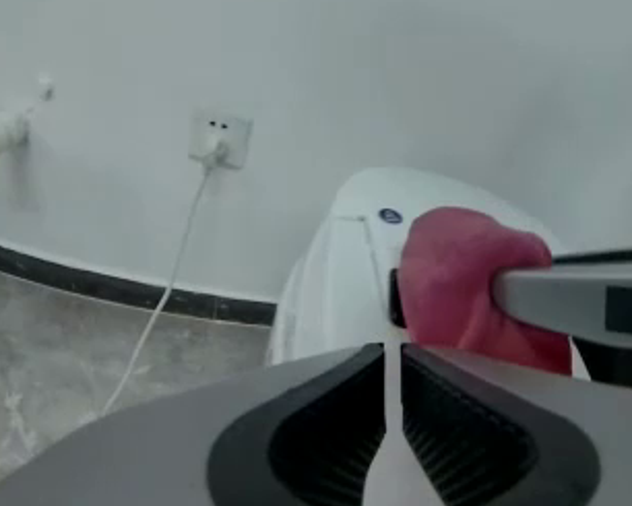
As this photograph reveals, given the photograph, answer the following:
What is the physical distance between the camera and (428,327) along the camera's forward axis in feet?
0.51

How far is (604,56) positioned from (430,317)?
58.0 centimetres

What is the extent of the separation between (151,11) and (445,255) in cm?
44.0

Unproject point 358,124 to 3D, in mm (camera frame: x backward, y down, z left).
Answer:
(-424, -186, -57)

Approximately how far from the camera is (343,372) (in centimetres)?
9.5

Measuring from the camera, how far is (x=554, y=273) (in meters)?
0.11

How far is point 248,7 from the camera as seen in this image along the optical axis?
12.45 inches

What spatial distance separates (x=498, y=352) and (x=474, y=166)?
42.5cm

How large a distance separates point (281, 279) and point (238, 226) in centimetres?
15.1

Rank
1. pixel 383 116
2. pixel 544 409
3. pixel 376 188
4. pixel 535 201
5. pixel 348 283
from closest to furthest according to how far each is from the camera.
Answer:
pixel 544 409
pixel 348 283
pixel 376 188
pixel 383 116
pixel 535 201

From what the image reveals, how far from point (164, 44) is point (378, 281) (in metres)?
0.40

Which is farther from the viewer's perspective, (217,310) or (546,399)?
(217,310)

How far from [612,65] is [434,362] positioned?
0.64 m

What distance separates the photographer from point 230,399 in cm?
7.8

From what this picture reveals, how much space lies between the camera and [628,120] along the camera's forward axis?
392mm

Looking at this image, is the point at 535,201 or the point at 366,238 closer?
the point at 366,238

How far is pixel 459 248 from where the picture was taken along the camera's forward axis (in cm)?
14.7

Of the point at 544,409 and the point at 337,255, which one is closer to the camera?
the point at 544,409

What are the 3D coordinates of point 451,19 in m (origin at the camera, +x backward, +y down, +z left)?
(-0.315, -0.311, -0.169)

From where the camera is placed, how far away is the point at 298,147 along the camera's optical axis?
17.60 inches

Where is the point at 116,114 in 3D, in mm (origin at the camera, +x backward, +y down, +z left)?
(-403, -185, 296)

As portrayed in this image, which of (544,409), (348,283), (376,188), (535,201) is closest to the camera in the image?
(544,409)

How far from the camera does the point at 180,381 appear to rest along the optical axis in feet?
2.01
